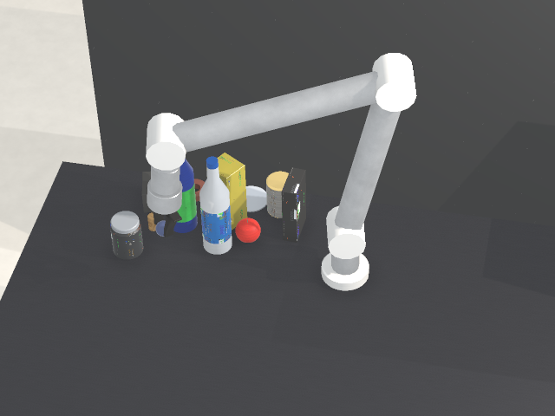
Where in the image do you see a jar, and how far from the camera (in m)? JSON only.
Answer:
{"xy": [127, 235], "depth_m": 4.009}

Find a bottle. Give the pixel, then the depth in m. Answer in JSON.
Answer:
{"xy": [215, 211], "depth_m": 3.973}

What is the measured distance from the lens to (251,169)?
469.3 cm

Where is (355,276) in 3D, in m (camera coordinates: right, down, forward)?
(0.200, 0.173, 3.972)

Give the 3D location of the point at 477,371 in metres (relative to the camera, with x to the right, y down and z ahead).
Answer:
(0.485, 0.396, 3.789)

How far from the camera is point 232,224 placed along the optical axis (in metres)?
4.14

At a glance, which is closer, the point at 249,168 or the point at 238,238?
the point at 238,238

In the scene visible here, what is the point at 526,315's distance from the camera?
3.91 metres

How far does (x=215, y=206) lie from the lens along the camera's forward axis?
12.992 ft

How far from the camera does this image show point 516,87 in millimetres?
4263

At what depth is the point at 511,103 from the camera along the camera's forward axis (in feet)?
14.13

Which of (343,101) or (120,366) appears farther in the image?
(120,366)

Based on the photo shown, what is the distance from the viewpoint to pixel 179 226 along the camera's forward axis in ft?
13.54

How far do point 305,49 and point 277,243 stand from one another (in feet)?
1.90

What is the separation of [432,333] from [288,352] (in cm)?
36.2

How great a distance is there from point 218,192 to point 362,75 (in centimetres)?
57.3

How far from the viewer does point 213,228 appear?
4.01 metres

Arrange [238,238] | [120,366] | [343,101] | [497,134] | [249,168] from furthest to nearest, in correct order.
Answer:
[249,168] > [497,134] > [238,238] > [120,366] > [343,101]

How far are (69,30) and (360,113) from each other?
2000 millimetres
